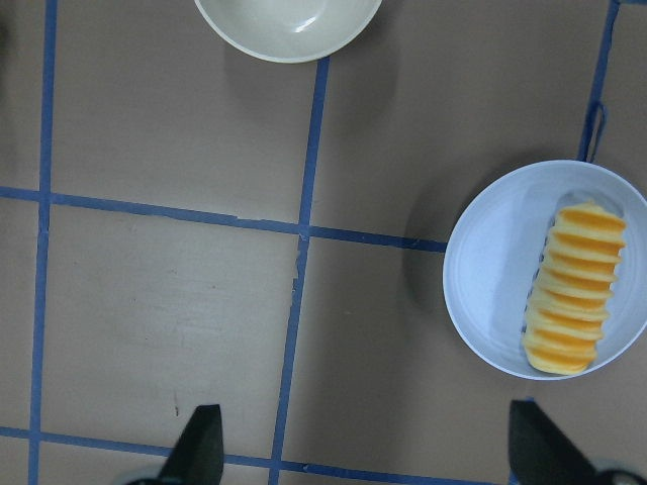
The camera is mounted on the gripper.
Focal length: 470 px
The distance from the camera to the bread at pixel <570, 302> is 40 centimeters.
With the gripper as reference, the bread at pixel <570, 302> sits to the right.
